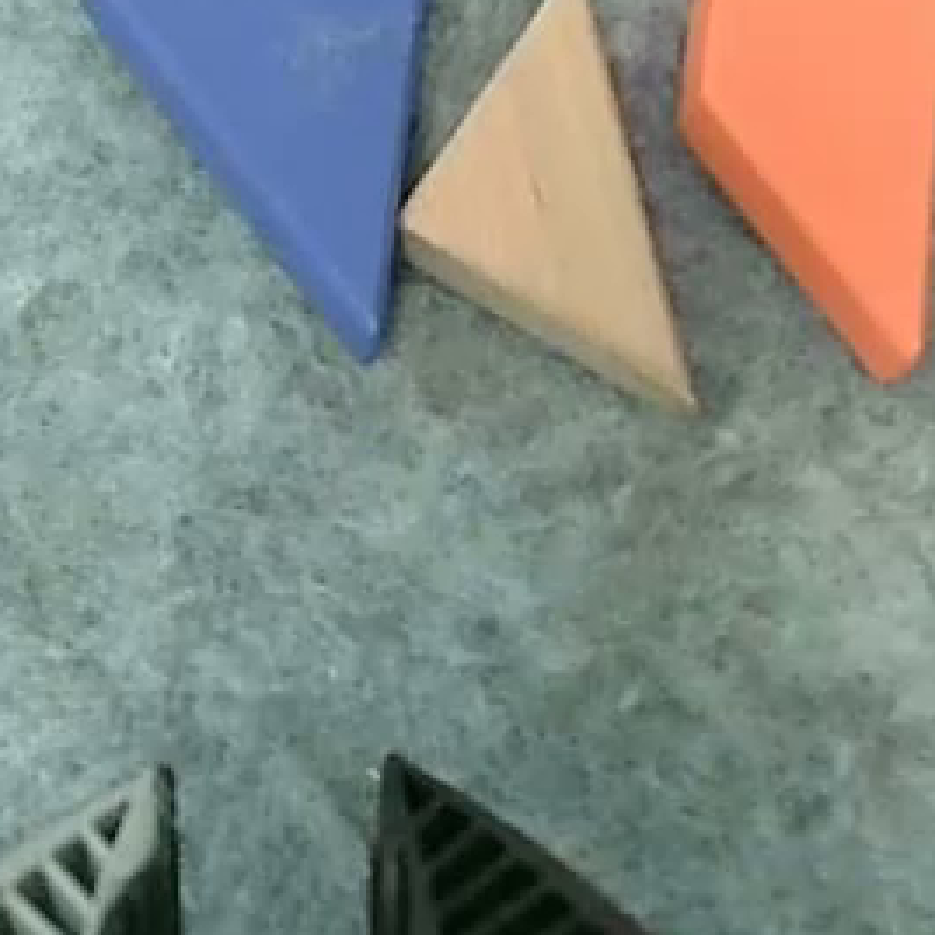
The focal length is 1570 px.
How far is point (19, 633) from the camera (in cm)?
15.4
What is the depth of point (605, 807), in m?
0.151
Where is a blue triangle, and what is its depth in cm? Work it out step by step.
Position in the image: (301, 12)
Edge pixels: (98, 34), (417, 74)
Size in pixels = sqrt((417 - 98)^2 + (74 - 34)^2) = 321 px
True size: about 3.2 cm
Depth = focal length * true size / size in pixels = 1570 * 3.2 / 321 = 15.7 cm
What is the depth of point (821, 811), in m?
0.152
